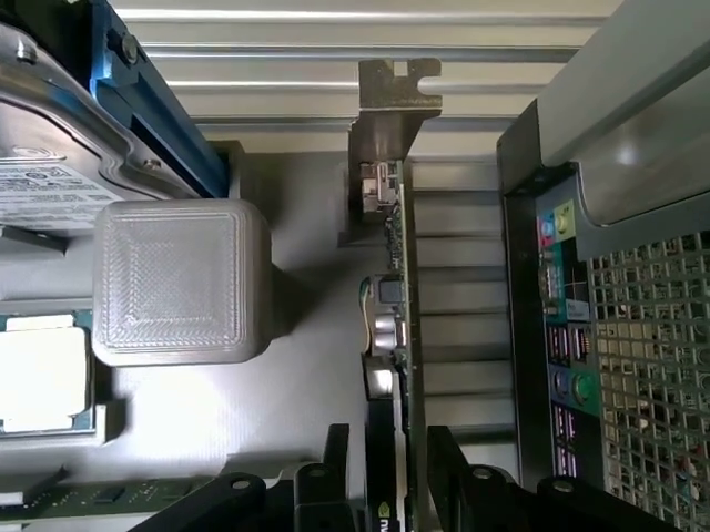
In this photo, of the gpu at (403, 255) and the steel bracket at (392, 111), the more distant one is the gpu.
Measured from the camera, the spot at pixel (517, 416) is 20.4 cm away.
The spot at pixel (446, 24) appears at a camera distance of 23.7 cm.
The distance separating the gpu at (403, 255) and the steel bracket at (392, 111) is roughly 5.1 cm.
